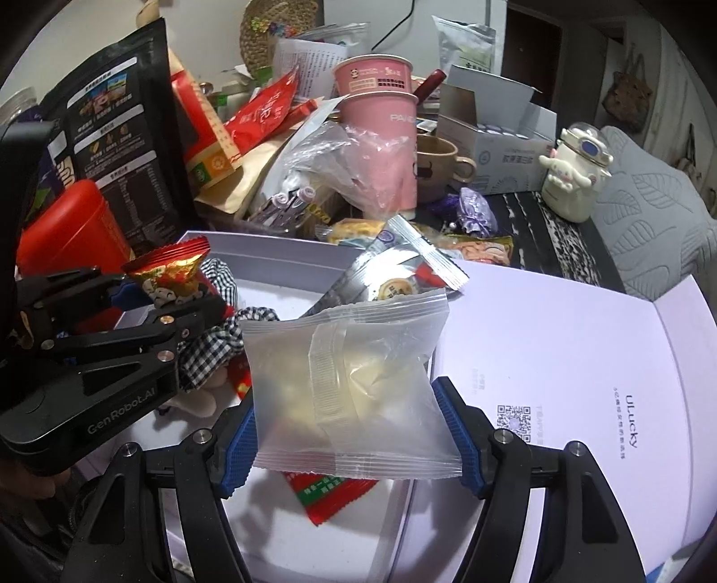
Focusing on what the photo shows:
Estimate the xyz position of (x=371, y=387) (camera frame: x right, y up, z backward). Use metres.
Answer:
(0.006, -0.028, -0.093)

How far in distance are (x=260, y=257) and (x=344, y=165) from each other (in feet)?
0.331

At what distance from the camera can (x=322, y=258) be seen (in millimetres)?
204

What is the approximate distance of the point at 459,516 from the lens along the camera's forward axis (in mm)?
84

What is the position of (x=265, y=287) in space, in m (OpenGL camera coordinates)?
(-0.078, 0.017, -0.238)

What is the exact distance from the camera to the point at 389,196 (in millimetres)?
228

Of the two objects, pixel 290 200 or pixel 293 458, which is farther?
pixel 290 200

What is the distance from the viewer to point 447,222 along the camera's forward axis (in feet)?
0.997

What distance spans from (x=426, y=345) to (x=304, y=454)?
6.1cm

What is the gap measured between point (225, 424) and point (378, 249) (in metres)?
0.127

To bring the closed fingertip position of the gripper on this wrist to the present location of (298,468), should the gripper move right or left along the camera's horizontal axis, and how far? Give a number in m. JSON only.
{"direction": "left", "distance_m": 0.021}

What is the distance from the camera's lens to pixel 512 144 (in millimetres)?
296

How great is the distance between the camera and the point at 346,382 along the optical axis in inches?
3.78

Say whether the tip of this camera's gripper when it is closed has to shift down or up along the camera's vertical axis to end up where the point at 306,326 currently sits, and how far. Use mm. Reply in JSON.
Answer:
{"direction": "up", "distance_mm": 29}

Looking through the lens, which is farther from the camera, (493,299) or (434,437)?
(493,299)

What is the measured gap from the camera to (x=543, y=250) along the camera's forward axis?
0.285 meters

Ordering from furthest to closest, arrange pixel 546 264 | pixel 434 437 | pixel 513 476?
pixel 546 264
pixel 434 437
pixel 513 476

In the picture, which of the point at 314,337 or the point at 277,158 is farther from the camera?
the point at 277,158

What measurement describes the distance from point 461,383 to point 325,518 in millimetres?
112

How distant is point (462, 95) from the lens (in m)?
0.250

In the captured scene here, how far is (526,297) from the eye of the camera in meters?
0.152

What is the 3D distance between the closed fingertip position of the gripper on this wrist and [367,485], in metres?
0.072

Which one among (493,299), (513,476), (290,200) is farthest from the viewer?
(290,200)

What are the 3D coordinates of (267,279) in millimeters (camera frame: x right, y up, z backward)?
(-75, 24, -236)

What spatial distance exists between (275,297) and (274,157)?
0.143m

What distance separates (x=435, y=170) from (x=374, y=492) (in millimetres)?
320

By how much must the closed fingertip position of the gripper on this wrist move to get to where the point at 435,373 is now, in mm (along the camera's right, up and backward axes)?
(40, 3, 0)
